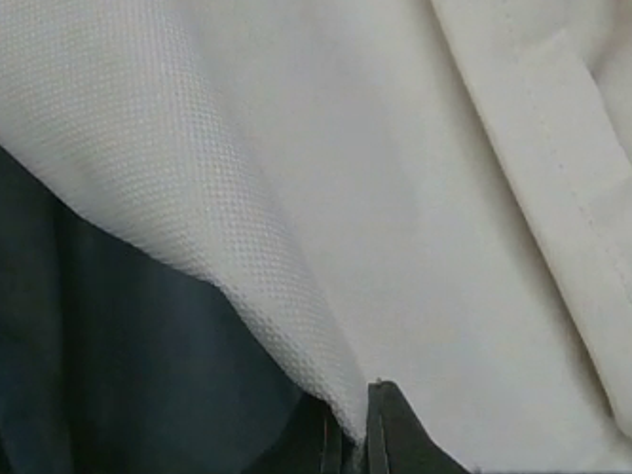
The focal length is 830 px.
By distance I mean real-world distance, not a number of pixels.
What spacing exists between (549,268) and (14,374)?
5.74 inches

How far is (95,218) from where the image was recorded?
0.460 ft

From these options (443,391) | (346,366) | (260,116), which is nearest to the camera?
(346,366)

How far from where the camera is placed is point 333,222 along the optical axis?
0.218m

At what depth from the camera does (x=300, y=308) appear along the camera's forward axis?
128mm

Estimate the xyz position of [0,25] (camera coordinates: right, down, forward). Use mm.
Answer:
(-54, -36, 142)

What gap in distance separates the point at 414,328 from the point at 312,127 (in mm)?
62

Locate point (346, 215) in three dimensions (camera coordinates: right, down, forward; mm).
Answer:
(8, -6, 219)

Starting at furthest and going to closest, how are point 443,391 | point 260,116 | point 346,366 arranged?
point 443,391
point 260,116
point 346,366

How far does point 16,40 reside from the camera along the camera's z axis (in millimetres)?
141

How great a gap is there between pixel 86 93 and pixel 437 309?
0.411 feet

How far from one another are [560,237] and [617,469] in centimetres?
7.7

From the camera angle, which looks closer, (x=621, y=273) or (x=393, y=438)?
(x=393, y=438)

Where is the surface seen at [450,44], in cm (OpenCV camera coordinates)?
(3.8, -5.4, 22.5)

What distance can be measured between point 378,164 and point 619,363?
9.3 centimetres

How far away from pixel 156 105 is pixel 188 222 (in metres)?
0.020

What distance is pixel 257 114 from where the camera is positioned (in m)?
0.206

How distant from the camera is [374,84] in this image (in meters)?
0.222

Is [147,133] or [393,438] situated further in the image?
[147,133]

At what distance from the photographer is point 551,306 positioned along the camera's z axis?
0.788 ft

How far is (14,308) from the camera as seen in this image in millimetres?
193

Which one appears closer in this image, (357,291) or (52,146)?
(52,146)

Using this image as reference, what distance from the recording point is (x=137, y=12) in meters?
0.140
